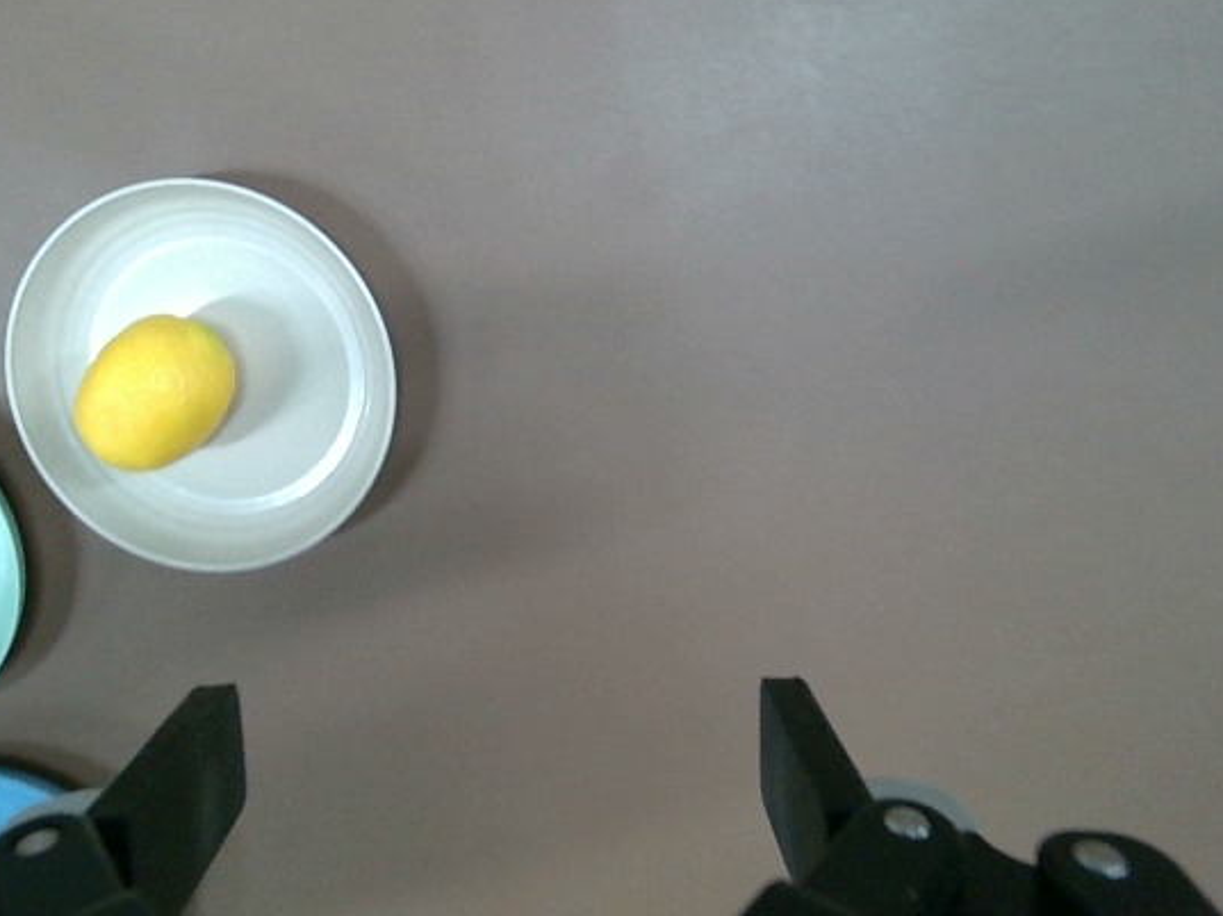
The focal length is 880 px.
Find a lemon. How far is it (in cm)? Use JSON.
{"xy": [158, 390], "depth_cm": 40.0}
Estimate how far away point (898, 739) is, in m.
0.479
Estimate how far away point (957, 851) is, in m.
0.100
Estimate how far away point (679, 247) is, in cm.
43.5
